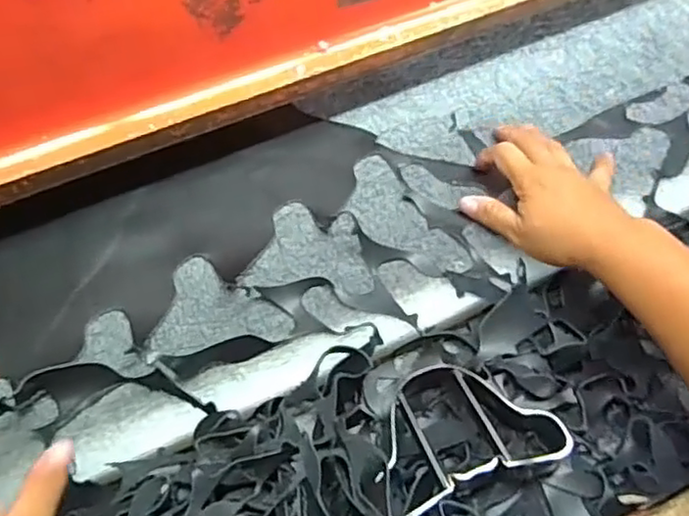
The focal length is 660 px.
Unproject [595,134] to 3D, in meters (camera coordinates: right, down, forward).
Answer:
(0.232, -0.114, 0.615)

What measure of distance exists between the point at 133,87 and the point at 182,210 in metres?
0.106

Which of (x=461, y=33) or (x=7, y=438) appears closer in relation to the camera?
(x=7, y=438)

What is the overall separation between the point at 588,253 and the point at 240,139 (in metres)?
0.310

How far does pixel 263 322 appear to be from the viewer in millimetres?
511

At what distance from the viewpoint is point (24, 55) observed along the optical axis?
44.8 cm

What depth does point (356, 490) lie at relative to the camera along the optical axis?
444 millimetres

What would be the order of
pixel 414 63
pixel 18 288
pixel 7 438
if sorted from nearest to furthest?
pixel 7 438 → pixel 18 288 → pixel 414 63

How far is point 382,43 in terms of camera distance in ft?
1.836

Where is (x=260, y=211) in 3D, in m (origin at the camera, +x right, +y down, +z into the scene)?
(-0.071, -0.039, 0.555)

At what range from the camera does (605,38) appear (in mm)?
678

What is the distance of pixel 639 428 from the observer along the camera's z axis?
49.1 cm

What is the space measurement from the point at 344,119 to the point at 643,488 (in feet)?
1.264

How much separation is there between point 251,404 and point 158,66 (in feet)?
0.878

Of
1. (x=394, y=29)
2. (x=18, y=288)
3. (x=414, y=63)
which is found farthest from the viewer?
(x=414, y=63)

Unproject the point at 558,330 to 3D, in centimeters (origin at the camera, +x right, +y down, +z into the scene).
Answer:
(17.4, 5.9, 54.2)

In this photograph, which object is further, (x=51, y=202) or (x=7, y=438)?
(x=51, y=202)

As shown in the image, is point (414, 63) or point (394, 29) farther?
point (414, 63)

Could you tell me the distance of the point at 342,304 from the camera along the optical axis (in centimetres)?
52.1

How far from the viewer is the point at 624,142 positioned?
0.606 m

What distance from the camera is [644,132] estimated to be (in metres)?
0.620

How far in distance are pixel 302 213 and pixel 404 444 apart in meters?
0.203

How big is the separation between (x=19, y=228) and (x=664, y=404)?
1.742 ft
